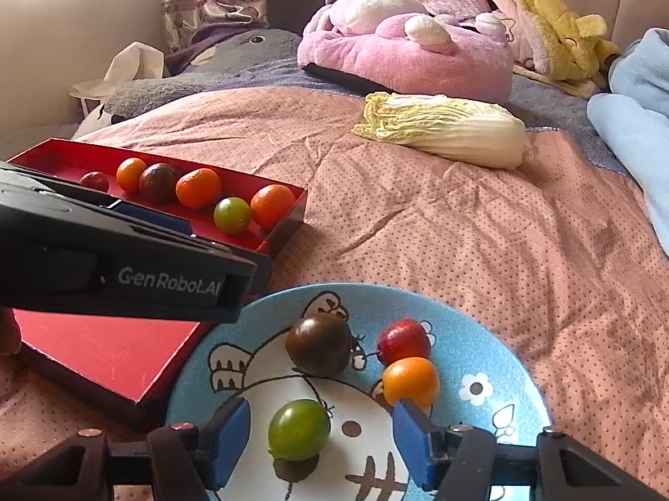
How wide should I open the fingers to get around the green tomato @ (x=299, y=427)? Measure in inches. 1.2 in
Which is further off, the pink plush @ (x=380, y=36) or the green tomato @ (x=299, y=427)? The pink plush
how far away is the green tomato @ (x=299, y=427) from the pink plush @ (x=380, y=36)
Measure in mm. 611 mm
